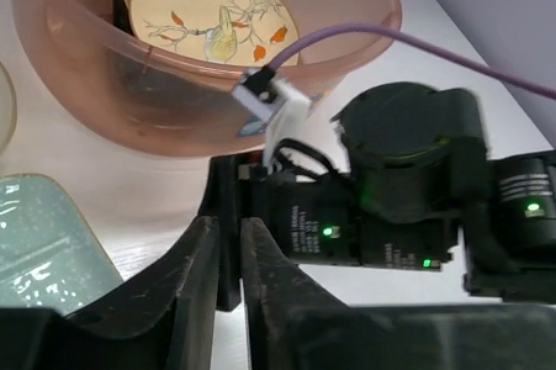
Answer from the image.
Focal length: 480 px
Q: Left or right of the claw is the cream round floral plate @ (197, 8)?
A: left
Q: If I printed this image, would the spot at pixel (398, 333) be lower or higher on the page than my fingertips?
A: lower
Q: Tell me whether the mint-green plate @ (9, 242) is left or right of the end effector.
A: left
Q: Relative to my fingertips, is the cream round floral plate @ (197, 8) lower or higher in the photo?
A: higher
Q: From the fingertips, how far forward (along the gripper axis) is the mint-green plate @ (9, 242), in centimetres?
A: 11.4 centimetres
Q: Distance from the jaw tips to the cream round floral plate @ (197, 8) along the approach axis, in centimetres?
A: 39.0 centimetres
